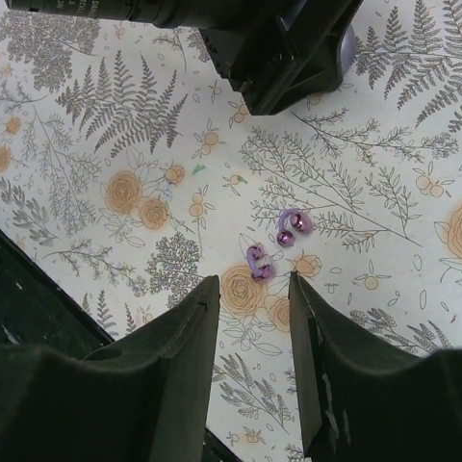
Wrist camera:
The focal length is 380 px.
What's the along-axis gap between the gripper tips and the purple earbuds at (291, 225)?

about 10.8 centimeters

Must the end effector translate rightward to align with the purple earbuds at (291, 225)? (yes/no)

yes

